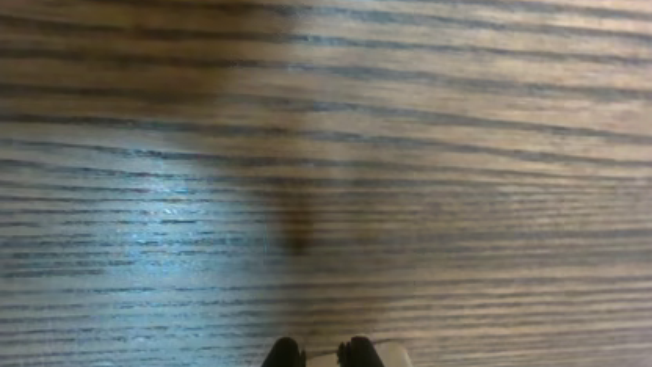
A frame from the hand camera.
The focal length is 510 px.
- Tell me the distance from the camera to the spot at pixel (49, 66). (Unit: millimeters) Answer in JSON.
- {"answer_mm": 79}
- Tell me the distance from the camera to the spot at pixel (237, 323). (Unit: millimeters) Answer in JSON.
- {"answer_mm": 116}
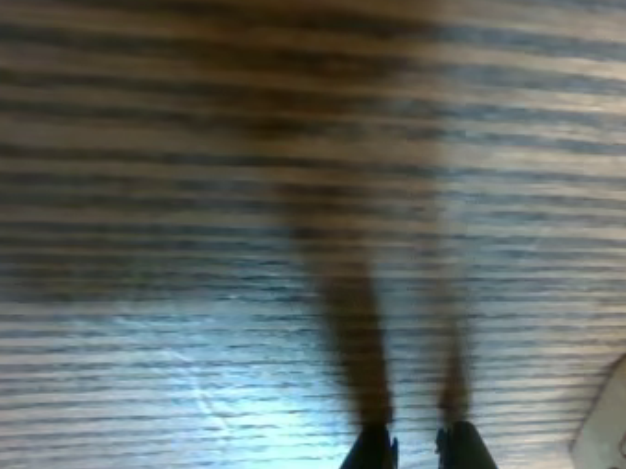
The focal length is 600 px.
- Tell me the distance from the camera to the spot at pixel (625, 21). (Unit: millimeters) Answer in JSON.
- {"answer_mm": 52}
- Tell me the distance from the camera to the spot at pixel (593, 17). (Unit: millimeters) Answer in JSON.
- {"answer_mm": 52}
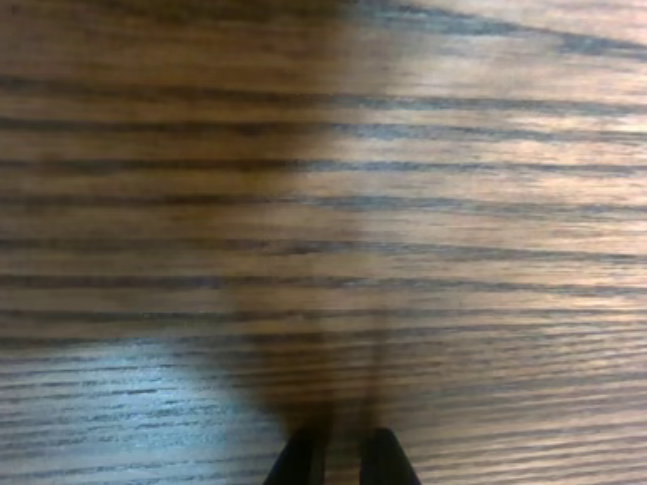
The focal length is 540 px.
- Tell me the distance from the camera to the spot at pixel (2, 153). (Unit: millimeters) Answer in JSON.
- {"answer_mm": 61}
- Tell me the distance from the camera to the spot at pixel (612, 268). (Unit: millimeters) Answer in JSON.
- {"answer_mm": 84}
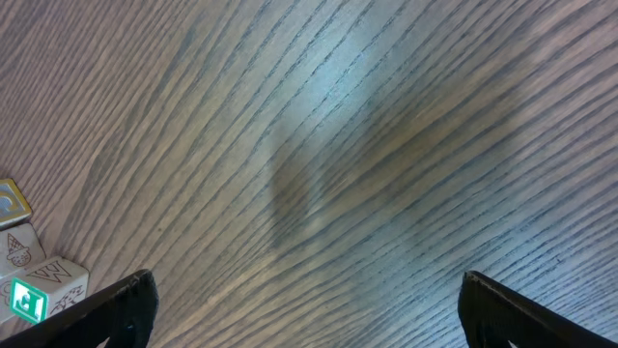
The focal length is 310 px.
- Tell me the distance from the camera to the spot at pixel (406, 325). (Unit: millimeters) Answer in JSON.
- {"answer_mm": 182}
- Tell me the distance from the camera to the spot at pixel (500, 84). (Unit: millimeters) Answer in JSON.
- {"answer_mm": 145}
